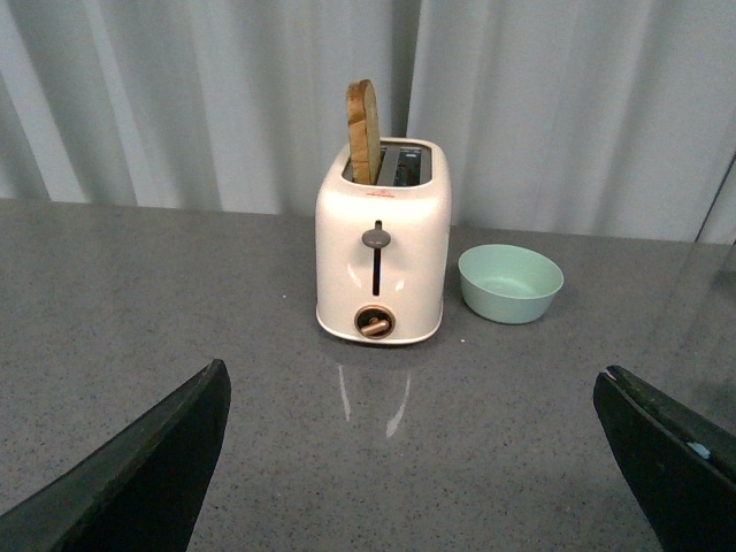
| the counter seen at column 174, row 298 depth from viewpoint | 550 mm |
| depth order point column 117, row 449 vs point column 671, row 289 - farther | point column 671, row 289 |
| depth of point column 620, row 124 | 637 mm |
